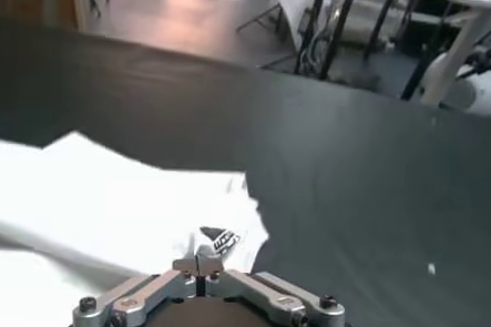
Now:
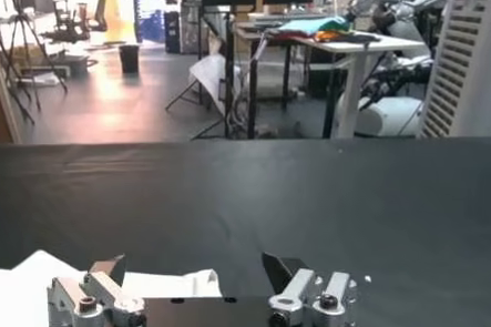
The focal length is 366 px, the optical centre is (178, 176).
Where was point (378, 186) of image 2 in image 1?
[466, 170]
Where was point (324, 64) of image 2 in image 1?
[430, 16]
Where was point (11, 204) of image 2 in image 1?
[67, 92]
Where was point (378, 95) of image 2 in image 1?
[485, 66]
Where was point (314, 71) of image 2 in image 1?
[414, 22]
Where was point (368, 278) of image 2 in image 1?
[432, 268]
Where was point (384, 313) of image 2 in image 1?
[436, 307]
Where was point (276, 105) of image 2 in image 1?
[358, 53]
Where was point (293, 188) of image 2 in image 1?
[366, 148]
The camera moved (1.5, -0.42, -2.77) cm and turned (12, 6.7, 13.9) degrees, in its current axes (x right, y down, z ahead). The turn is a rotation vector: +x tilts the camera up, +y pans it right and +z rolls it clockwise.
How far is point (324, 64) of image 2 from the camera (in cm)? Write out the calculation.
In image 1: (430, 16)
Lens distortion: small
Corrected for the turn = (430, 16) rotated by (-12, -6.7, -13.9) degrees = (326, 64)
Parallax in x = 326 − 324 = 2 px, too small to triangulate
Depth ≈ 365.3 cm
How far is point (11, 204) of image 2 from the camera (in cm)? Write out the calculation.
In image 1: (67, 92)
Lens distortion: small
Corrected for the turn = (67, 92) rotated by (-12, -6.7, -13.9) degrees = (13, 202)
Parallax in x = 13 − 11 = 2 px, too small to triangulate
Depth ≈ 45.7 cm
